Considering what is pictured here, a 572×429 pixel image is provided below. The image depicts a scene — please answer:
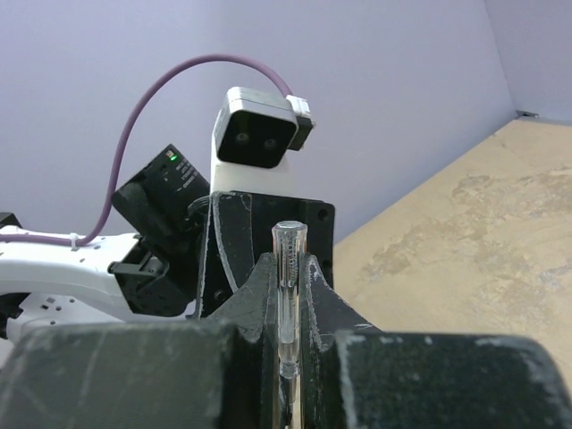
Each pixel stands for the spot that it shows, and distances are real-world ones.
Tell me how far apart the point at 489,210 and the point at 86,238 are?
1.888 feet

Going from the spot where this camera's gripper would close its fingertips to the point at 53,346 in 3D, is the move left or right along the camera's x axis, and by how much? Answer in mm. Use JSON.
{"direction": "left", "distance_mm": 22}

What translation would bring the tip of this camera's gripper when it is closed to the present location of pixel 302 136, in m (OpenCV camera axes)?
(0.007, -0.070, 0.071)

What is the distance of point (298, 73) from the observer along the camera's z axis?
64.0 cm

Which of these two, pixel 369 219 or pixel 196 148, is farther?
pixel 369 219

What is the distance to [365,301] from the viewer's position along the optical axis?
570 millimetres

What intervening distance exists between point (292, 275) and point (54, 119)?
616 millimetres

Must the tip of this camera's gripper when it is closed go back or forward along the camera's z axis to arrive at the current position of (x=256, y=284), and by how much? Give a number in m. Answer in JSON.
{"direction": "back", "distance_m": 0.043}

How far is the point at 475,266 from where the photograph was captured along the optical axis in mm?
504

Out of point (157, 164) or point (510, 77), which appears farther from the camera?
point (510, 77)

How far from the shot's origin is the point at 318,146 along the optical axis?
27.44 inches

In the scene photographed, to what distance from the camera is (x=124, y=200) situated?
0.256m

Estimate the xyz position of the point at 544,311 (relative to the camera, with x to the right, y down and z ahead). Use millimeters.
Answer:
(292, 106, 403)

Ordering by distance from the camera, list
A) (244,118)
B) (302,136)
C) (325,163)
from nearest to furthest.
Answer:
(244,118), (302,136), (325,163)

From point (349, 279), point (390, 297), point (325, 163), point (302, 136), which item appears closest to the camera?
point (302, 136)

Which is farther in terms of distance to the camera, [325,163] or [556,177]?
[325,163]

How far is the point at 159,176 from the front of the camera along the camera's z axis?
0.841 ft

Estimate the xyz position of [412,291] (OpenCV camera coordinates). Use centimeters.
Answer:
(18.1, 10.9, 53.2)

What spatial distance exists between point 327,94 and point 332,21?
0.124 metres

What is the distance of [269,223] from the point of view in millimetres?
205

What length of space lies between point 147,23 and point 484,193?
63.0 cm

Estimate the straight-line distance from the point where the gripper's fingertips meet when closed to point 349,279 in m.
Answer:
0.504

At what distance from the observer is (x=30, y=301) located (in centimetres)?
40.7

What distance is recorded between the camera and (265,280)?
110 mm

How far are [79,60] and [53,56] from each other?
0.120ft

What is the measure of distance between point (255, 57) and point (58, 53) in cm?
30.7

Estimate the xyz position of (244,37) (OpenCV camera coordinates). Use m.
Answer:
(-0.083, -0.312, 0.596)
